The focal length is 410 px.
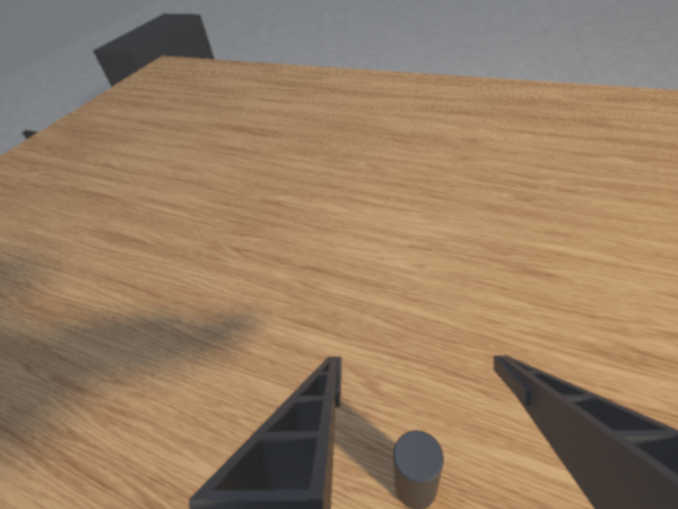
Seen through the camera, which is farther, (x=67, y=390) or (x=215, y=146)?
(x=215, y=146)

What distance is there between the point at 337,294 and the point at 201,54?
1737 millimetres

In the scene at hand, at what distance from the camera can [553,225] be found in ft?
1.441

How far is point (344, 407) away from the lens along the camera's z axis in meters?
0.328

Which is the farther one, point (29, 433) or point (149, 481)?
point (29, 433)

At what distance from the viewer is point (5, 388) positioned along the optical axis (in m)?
0.377

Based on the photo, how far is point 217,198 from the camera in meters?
0.541

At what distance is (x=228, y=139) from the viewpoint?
64.4cm

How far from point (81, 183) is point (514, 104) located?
0.655 m

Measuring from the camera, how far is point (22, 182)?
24.57 inches

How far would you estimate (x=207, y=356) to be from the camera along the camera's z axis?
0.375m

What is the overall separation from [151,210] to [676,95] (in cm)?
75.3

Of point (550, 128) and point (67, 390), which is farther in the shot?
point (550, 128)

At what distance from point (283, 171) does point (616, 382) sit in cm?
44.1

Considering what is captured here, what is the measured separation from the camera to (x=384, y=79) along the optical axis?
0.730m

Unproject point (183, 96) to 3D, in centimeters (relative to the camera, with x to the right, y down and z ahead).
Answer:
(-29.3, -29.7, 77.5)

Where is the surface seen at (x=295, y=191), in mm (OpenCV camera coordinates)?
(-56, -81, 532)
